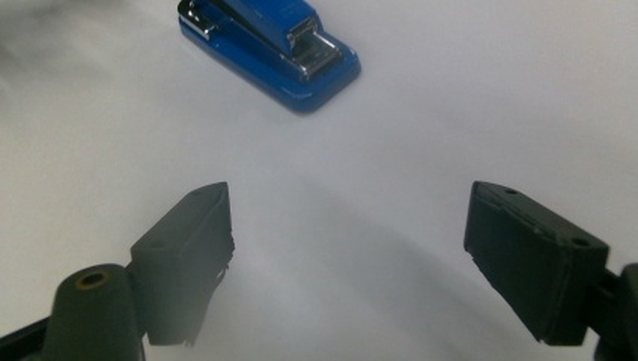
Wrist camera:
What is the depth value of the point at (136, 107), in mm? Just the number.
195
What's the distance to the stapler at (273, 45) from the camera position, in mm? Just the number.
174
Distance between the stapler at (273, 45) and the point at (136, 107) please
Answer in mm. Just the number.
92
